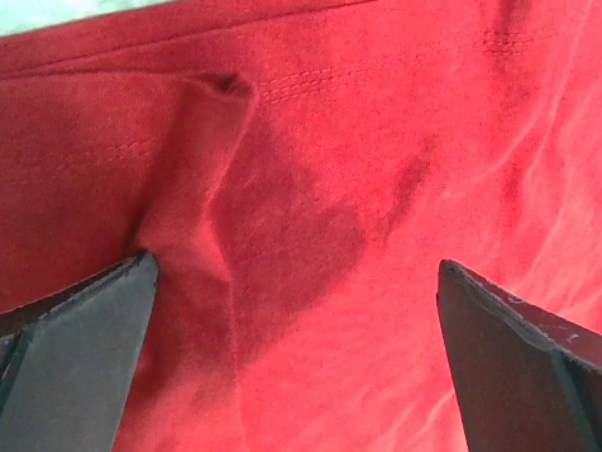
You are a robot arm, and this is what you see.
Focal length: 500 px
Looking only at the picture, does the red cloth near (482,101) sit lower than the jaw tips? no
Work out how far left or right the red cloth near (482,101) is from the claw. right by 0.066 m
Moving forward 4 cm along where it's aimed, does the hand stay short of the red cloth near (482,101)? yes
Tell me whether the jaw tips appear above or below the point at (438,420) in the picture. above
